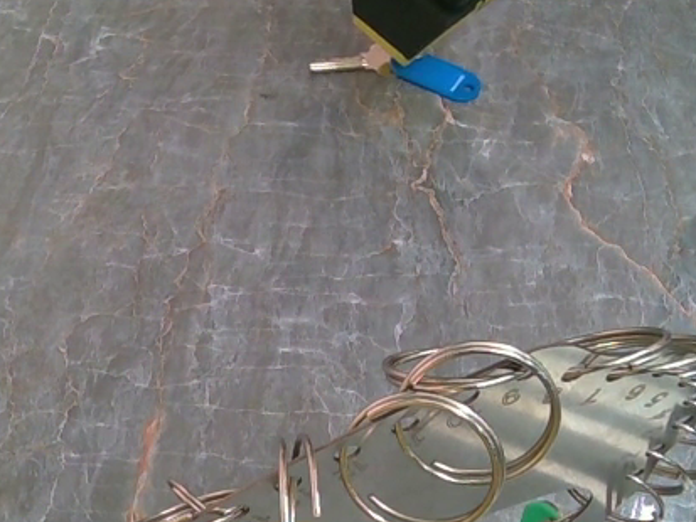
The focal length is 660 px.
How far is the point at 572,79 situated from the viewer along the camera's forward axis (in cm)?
35.9

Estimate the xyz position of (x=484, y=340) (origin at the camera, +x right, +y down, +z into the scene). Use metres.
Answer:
(0.052, 0.031, 0.260)

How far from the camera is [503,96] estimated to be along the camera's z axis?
348 mm

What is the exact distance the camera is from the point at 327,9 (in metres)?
0.38

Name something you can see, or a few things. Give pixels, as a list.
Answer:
- keyring (541, 415)

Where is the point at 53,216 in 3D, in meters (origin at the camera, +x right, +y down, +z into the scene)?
(-0.129, -0.020, 0.281)

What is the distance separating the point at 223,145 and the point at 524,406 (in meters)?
0.23

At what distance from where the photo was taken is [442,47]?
369 mm

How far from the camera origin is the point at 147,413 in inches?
9.07

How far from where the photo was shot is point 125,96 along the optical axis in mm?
331

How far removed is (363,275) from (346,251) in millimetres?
14

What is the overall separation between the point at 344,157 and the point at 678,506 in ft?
0.64

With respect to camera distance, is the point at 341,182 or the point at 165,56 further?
the point at 165,56

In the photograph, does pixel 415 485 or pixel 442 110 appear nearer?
pixel 415 485

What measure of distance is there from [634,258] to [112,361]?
8.56 inches

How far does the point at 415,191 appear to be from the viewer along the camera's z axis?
305 mm

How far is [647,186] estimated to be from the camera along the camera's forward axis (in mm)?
317

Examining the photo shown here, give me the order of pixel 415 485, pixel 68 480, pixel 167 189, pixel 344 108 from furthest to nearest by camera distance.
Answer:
pixel 344 108 > pixel 167 189 > pixel 68 480 > pixel 415 485
